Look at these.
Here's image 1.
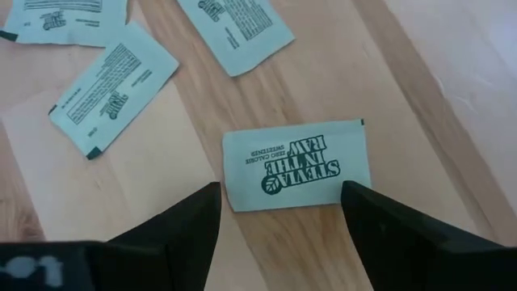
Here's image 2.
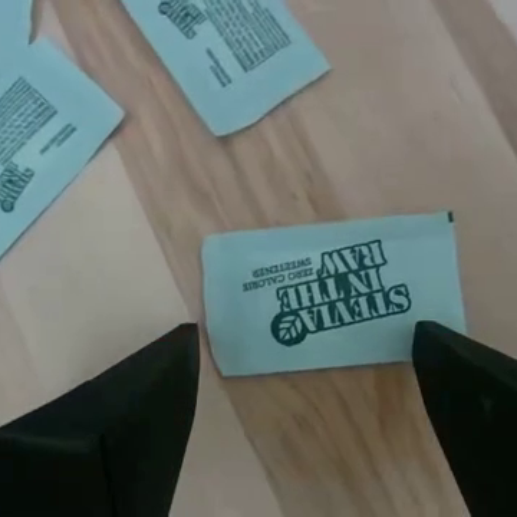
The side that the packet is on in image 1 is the left.
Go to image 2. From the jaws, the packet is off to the left as seen in the photo.
